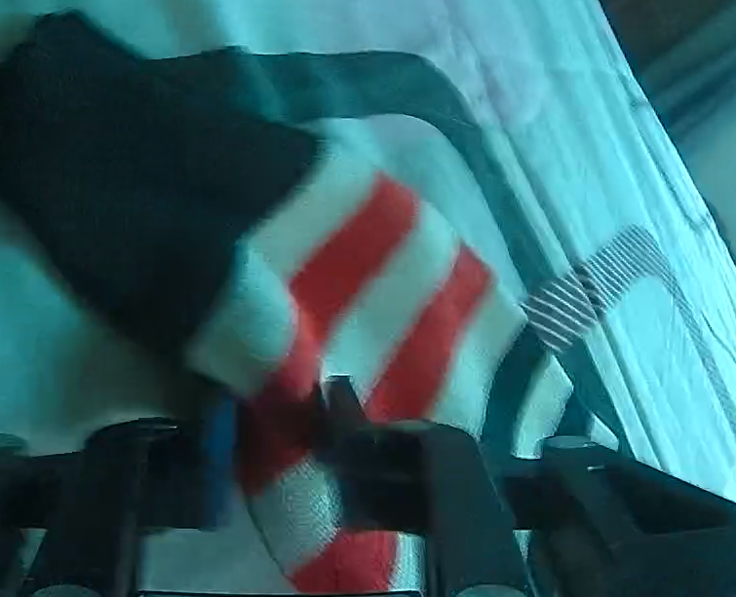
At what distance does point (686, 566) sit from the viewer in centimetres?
6.9

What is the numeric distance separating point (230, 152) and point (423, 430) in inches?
2.99

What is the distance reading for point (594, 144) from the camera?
13.06 inches

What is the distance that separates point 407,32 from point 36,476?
0.657 feet

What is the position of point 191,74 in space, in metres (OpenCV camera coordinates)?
(-0.040, -0.051, 0.157)

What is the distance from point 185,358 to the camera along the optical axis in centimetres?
13.3

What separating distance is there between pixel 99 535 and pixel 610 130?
34.8cm

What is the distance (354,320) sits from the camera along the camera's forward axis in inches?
6.45

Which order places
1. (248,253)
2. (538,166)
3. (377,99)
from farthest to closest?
1. (538,166)
2. (377,99)
3. (248,253)

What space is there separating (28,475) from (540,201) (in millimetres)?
217

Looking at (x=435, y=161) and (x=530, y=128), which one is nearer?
(x=435, y=161)

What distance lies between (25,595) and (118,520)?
0.015 meters

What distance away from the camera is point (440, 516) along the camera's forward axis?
0.081 m

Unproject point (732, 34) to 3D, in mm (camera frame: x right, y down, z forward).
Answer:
(909, -612, 1538)

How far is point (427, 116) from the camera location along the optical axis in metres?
0.228

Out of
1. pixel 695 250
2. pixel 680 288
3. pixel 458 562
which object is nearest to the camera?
pixel 458 562

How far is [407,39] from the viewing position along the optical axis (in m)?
0.237

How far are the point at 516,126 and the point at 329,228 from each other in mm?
140

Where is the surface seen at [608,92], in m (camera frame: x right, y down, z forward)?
(0.141, -0.115, 0.392)

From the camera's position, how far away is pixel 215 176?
0.477ft

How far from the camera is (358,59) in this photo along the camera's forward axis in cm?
21.2

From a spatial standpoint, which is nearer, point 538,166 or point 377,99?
point 377,99

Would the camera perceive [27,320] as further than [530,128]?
No
